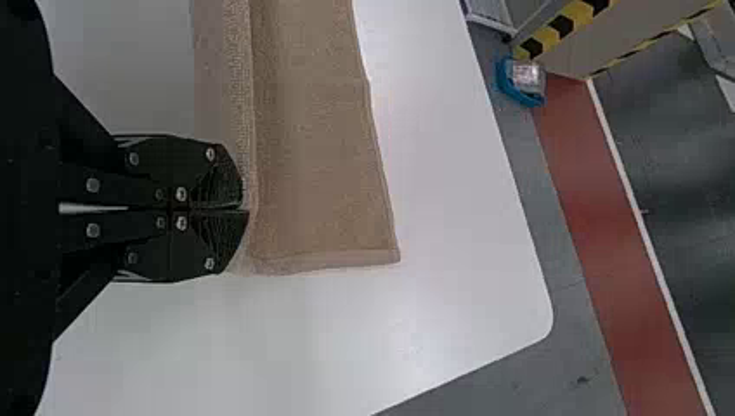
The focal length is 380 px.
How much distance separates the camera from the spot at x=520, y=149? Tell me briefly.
The depth is 2.00 m.

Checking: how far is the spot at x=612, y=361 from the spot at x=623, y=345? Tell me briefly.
About 0.15 m, straight-line.

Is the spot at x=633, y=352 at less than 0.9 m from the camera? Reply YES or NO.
NO

